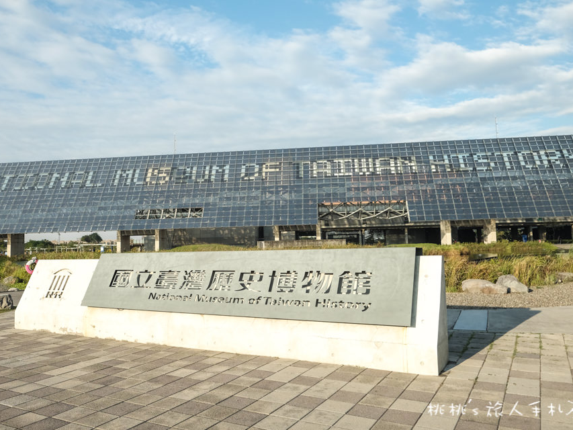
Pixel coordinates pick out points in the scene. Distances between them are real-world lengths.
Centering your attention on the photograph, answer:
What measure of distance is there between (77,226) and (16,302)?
27.1 m

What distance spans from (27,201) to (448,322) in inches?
1800

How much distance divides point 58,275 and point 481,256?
19.0 meters

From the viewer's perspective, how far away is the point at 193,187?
43.4 m

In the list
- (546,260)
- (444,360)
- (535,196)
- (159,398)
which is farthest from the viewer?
(535,196)

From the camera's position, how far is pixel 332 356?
7.01 meters

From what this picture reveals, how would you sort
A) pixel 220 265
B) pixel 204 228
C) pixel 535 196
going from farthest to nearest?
1. pixel 204 228
2. pixel 535 196
3. pixel 220 265

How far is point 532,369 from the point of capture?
21.0 feet

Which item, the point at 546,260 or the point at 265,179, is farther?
the point at 265,179

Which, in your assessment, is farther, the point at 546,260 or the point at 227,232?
the point at 227,232

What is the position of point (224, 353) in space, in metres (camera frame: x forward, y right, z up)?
(7.88, -1.13, -2.53)

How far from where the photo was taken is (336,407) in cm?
511

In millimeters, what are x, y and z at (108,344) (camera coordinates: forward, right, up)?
(8700, -3626, -2632)

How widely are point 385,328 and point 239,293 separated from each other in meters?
2.77

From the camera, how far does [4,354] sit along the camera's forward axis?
26.2ft

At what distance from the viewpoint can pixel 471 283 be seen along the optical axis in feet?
47.2

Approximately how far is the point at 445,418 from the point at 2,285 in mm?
23236

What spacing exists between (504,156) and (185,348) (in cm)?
4132

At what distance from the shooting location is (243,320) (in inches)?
308

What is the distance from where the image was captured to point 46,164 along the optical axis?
157 ft

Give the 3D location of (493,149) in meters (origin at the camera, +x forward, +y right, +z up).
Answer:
(42.44, 20.02, 6.35)

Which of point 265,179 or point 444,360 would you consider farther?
point 265,179

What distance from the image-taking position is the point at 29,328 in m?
10.2
